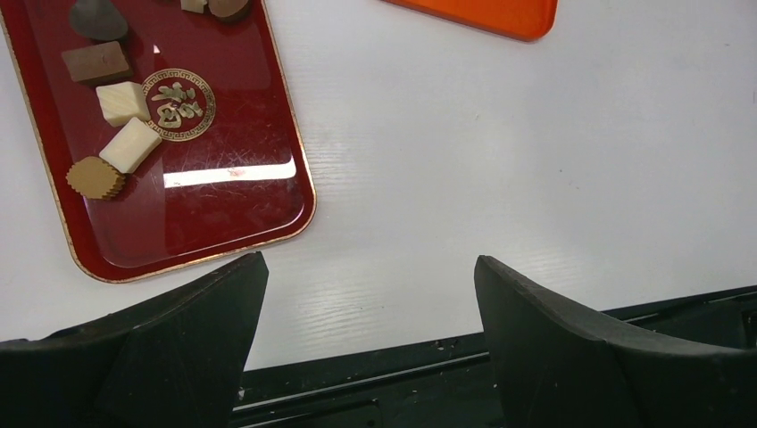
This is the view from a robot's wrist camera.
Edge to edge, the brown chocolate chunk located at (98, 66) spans 1.0 in.
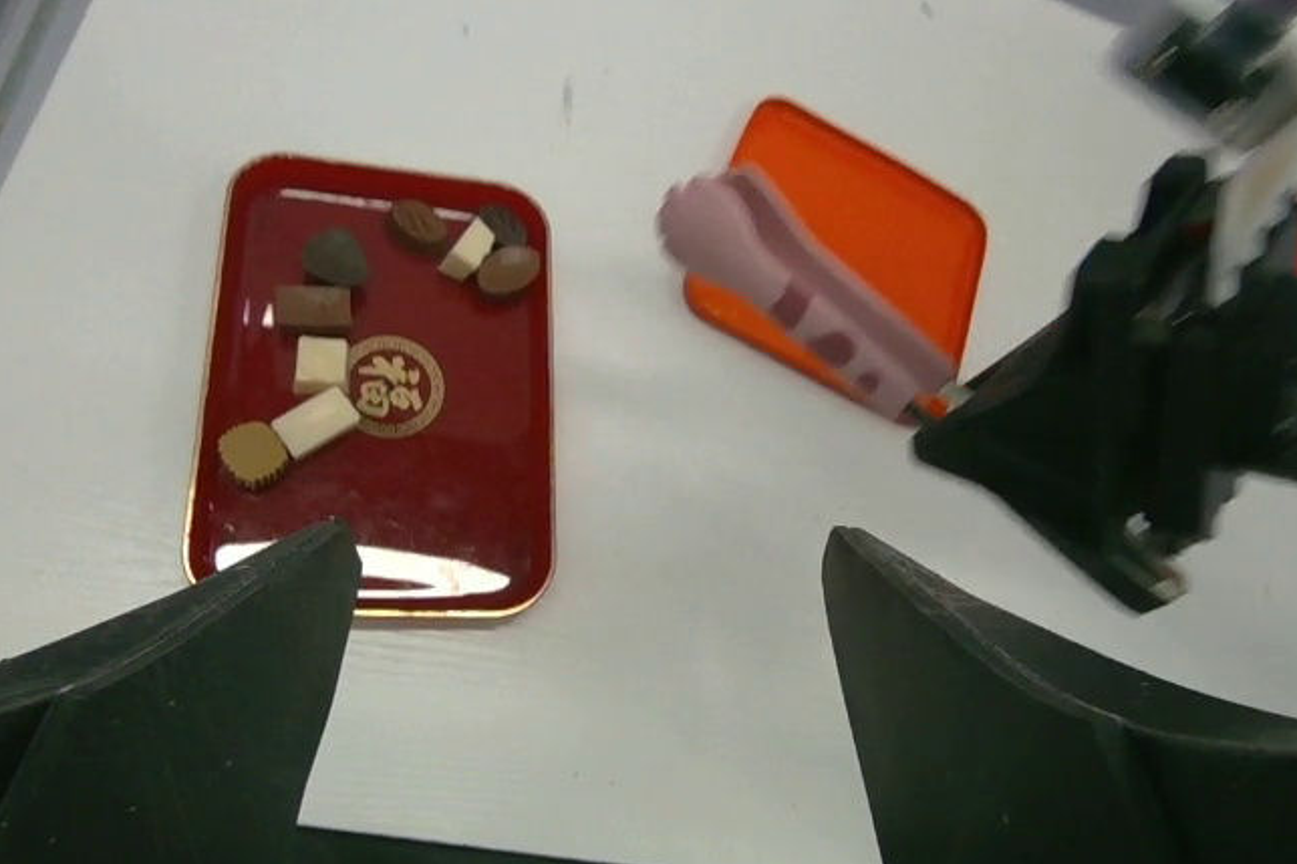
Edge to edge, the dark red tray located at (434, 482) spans 6.7 in.
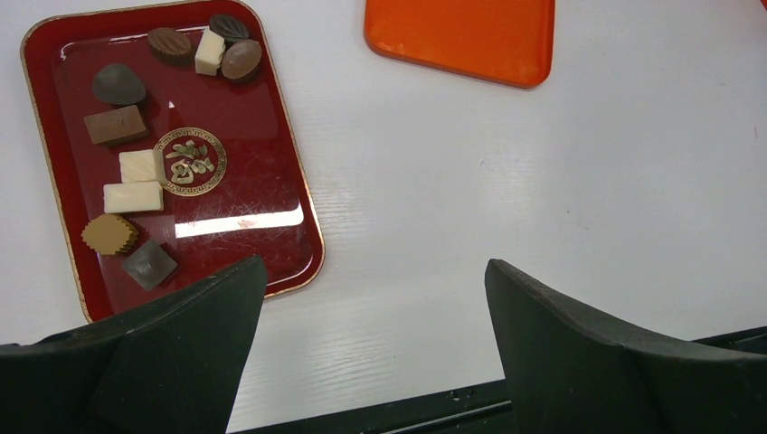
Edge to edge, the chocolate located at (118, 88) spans 1.2 in.
